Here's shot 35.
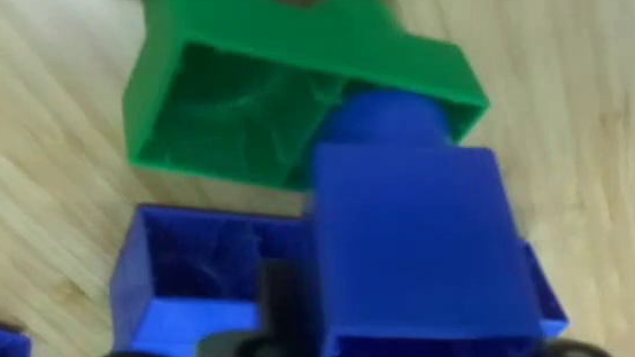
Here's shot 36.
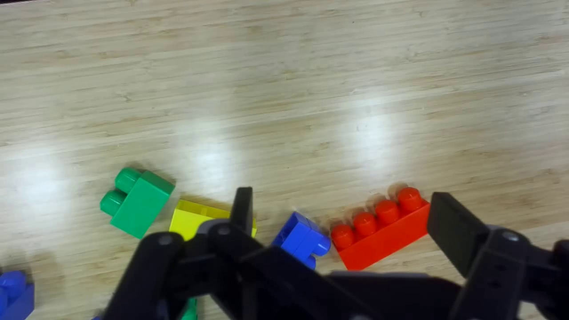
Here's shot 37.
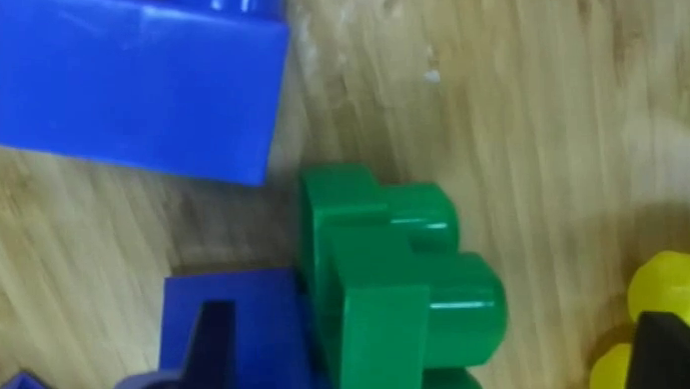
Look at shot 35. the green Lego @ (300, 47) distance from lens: 15.5 cm
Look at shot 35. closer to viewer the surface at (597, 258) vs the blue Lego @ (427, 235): the blue Lego @ (427, 235)
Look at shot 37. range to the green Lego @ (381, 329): 14.7 cm
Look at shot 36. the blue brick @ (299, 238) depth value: 39.4 cm
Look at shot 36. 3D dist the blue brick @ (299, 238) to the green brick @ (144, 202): 18.1 cm
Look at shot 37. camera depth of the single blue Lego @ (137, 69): 15.6 cm
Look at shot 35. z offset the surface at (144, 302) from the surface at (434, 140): 4.5 cm
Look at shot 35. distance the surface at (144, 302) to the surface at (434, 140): 8.8 cm
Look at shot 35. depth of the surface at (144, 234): 21.6 cm
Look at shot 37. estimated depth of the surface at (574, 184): 21.4 cm
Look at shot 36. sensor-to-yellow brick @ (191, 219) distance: 36.5 cm
